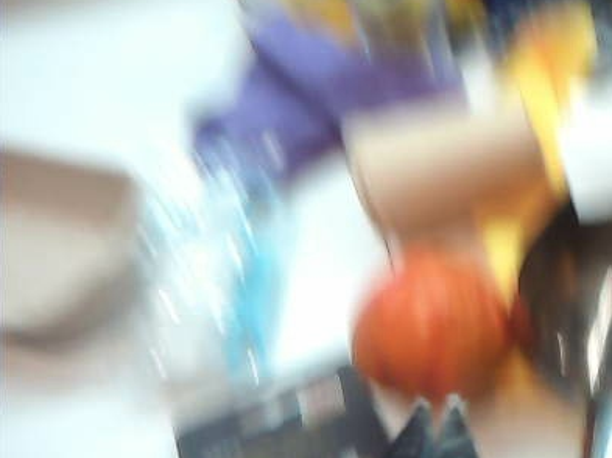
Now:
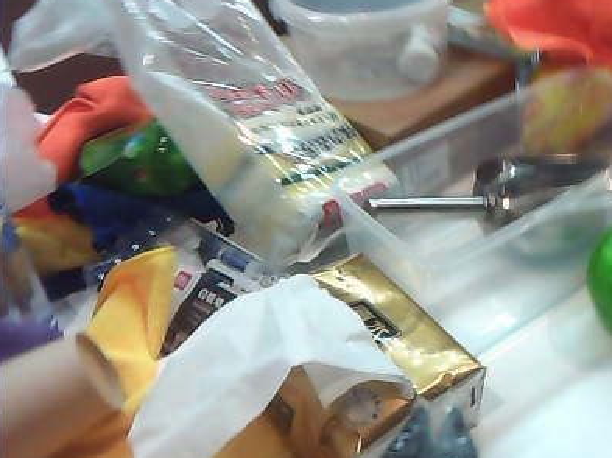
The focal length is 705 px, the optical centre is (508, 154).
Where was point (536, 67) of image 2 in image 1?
out of view
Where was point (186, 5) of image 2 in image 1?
out of view
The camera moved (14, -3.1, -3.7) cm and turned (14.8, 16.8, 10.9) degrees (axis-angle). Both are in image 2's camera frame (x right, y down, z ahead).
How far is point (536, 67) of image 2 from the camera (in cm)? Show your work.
Same point in image 1: out of view, so can't triangulate
Depth by eye ≈ 68.4 cm
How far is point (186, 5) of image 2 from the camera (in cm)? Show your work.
Same point in image 1: out of view, so can't triangulate
Depth by eye ≈ 58.3 cm
